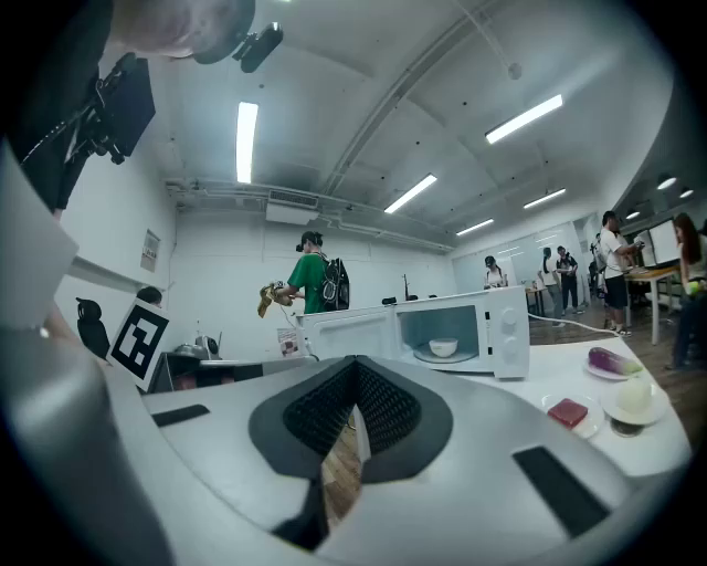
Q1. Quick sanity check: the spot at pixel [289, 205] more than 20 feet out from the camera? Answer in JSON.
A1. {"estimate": false}

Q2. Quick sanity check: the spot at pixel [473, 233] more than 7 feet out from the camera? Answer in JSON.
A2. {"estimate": true}

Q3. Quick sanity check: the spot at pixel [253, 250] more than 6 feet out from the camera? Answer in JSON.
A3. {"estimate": true}

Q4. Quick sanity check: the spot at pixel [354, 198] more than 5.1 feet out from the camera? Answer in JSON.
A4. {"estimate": true}

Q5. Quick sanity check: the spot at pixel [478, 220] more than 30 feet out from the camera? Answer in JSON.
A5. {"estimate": false}

